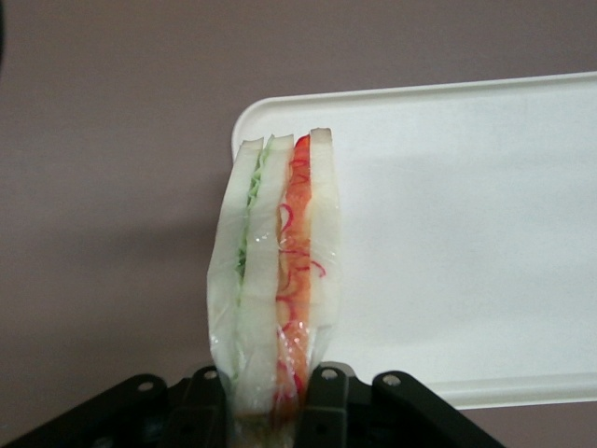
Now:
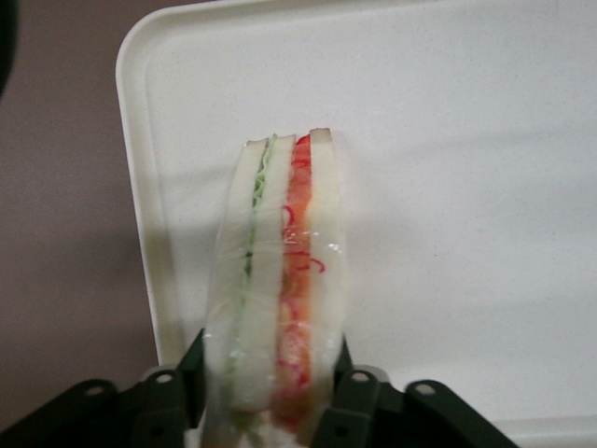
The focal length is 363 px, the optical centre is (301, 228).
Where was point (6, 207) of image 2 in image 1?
[142, 225]
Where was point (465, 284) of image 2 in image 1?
[464, 285]
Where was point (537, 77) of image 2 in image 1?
[515, 149]
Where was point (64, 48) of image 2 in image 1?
[192, 115]
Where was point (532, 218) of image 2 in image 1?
[509, 242]
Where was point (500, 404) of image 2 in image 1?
[484, 367]
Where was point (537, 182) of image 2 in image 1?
[513, 218]
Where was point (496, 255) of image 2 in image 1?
[485, 266]
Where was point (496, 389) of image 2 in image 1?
[482, 357]
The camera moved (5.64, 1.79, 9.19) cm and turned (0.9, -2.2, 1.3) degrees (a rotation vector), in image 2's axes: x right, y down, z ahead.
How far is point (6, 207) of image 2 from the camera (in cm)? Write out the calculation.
In image 1: (142, 225)
Lens distortion: small
Without the rotation = (142, 225) rotated by (-0.9, 2.2, -1.3) degrees = (158, 234)
Disparity in x = 158 − 6 = 152 px
Pixels from centre = 158 − 301 = -143 px
Depth = (focal length × move right − pixels from centre × move ahead) / disparity = (363 × 5.64 − (-143) × 9.19) / 152 = (2047.32 − (-1314.17)) / 152 = 3361.49 / 152 = 22.1 cm
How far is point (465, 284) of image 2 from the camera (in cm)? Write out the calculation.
In image 1: (464, 285)
Lens distortion: small
Without the rotation = (464, 285) rotated by (-0.9, 2.2, -1.3) degrees = (483, 288)
Disparity in x = 483 − 465 = 18 px
Pixels from centre = 483 − 301 = 182 px
Depth = (focal length × move right − pixels from centre × move ahead) / disparity = (363 × 5.64 − 182 × 9.19) / 18 = (2047.32 − 1672.58) / 18 = 374.74 / 18 = 20.8 cm
